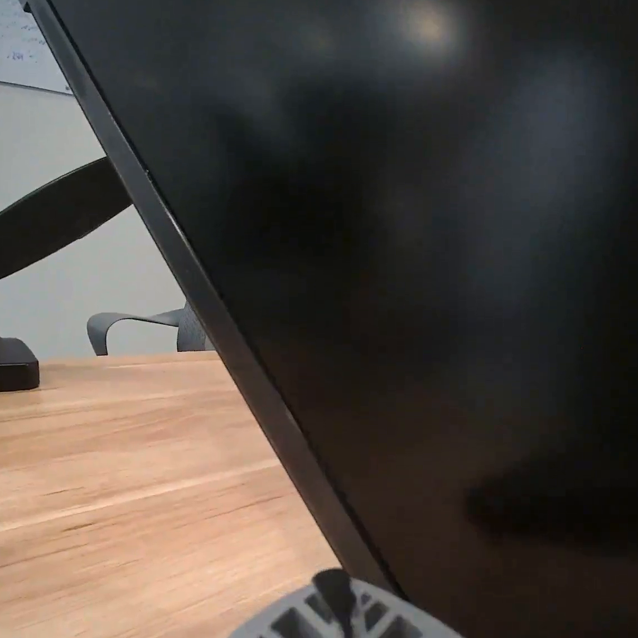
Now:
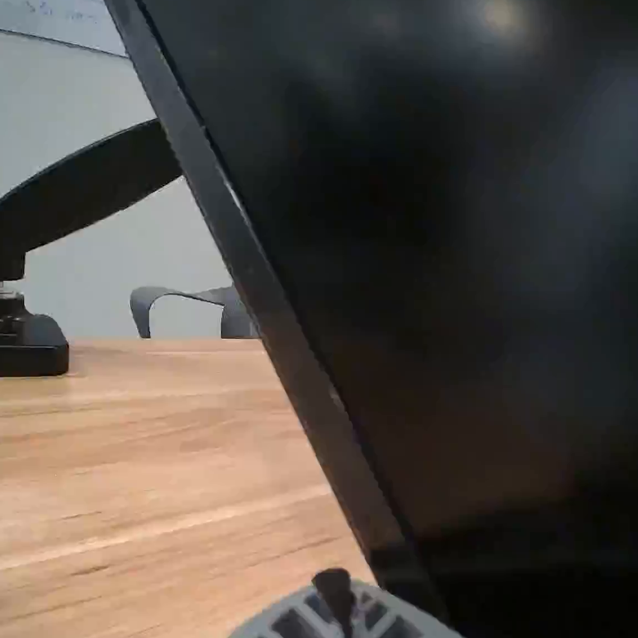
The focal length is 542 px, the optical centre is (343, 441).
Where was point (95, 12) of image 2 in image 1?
[35, 52]
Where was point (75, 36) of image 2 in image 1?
[18, 76]
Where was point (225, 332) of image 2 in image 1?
[180, 345]
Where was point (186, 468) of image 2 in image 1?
[152, 453]
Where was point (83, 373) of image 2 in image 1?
[53, 386]
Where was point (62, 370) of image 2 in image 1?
[34, 385]
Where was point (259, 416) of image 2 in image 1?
[212, 411]
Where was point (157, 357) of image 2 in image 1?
[119, 370]
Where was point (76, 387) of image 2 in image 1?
[48, 397]
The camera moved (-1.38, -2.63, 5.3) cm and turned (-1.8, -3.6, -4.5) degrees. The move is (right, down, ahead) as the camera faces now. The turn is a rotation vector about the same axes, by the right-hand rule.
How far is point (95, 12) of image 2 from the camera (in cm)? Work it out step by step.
Same point in image 1: (35, 52)
Lens distortion: too large to triangulate
Estimated depth ~ 133.5 cm
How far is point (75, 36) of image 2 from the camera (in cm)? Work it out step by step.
Same point in image 1: (18, 76)
Lens distortion: too large to triangulate
Estimated depth ~ 132.8 cm
